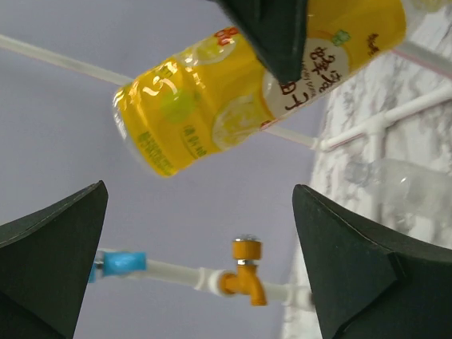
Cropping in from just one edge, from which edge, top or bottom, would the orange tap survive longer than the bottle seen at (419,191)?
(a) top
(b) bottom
a
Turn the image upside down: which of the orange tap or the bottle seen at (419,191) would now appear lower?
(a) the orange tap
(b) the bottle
b
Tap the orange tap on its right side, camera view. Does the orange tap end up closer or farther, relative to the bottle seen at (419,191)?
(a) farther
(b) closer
a
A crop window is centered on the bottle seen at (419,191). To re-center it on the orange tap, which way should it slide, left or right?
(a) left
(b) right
a
